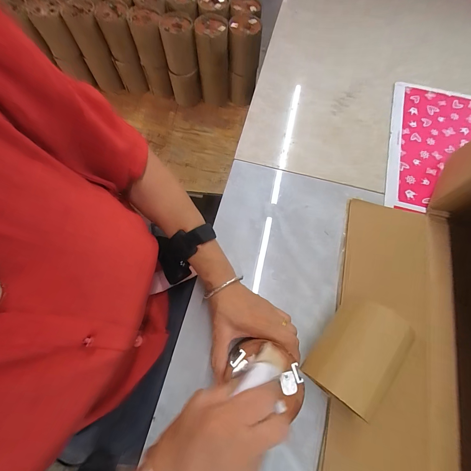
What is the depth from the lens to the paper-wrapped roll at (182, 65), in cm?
74.3
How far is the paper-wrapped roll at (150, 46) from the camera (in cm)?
74.8
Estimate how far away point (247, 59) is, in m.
0.701
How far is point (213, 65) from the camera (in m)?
0.699
